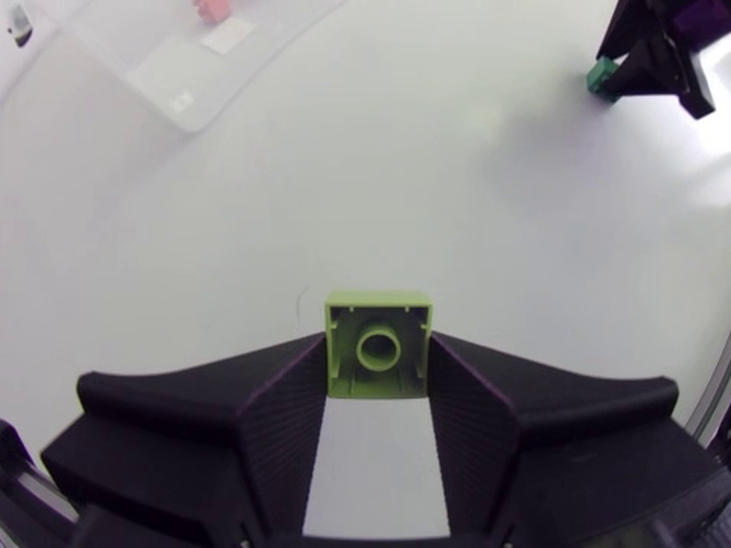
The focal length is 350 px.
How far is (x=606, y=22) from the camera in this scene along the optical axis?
0.234 meters

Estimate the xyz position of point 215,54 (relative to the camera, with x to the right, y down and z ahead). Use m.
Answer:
(-0.131, -0.185, 0.231)

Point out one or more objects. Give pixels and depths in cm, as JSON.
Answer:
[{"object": "light green brick", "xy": [379, 343], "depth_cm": 10.6}, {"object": "container", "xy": [194, 61], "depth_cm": 23.1}]

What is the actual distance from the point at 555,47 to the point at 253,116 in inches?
10.53

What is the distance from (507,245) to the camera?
20.6 centimetres

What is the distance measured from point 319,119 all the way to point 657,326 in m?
0.301

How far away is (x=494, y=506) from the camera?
46mm

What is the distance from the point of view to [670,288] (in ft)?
0.653

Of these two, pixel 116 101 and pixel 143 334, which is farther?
pixel 116 101

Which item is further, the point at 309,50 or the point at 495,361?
the point at 309,50

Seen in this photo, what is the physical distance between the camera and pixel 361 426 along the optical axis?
0.196 m

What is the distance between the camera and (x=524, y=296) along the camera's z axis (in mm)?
202

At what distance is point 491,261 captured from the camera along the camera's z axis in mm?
205

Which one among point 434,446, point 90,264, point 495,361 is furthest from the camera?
point 90,264

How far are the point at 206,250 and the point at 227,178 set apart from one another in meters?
0.051

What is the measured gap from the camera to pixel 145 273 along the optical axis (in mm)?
210

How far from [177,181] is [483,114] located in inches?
8.93

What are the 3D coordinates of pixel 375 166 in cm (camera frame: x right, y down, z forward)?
(0.6, -6.9, 21.4)
